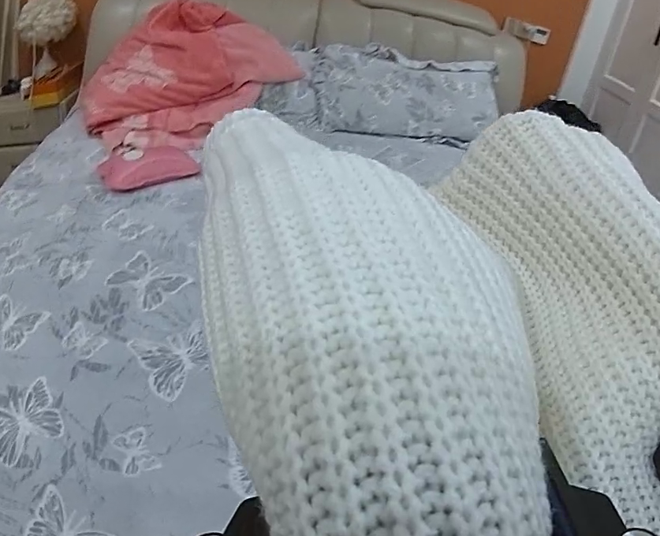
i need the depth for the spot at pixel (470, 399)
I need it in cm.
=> Approximately 8.4 cm.
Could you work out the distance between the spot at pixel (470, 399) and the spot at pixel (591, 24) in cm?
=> Approximately 272.9 cm.
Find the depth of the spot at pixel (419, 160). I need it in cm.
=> Approximately 144.5 cm.
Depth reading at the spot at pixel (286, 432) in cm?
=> Approximately 8.2 cm.
